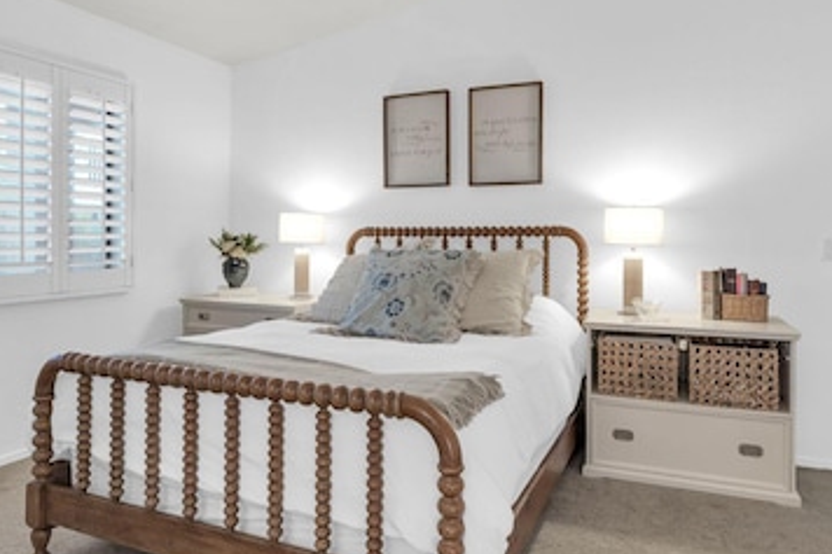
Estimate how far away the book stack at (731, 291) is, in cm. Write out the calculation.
Endpoints: (700, 295), (769, 295)
Physical span ≈ 34.9 cm
Span in the image = 769 - 700 = 69 px
Focal length ≈ 640 px
Depth = focal length · physical span / span in the image = 640 · 34.9 / 69 = 323.7 cm
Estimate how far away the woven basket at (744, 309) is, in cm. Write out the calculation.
Endpoints: (720, 307), (769, 308)
Physical span ≈ 24.6 cm
Span in the image = √((769 - 720)² + (308 - 307)²) = 49 px
Depth = focal length · physical span / span in the image = 640 · 24.6 / 49 = 321.3 cm
